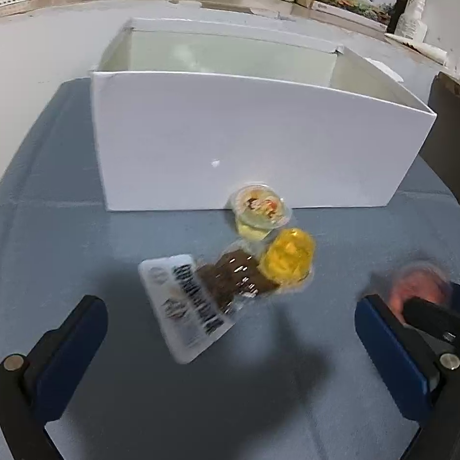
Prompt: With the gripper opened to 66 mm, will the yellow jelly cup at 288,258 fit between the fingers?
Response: Yes.

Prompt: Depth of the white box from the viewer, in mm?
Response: 213 mm.

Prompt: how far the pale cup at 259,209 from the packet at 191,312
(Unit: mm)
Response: 91 mm.

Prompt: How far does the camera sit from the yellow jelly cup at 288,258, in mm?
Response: 203 mm.

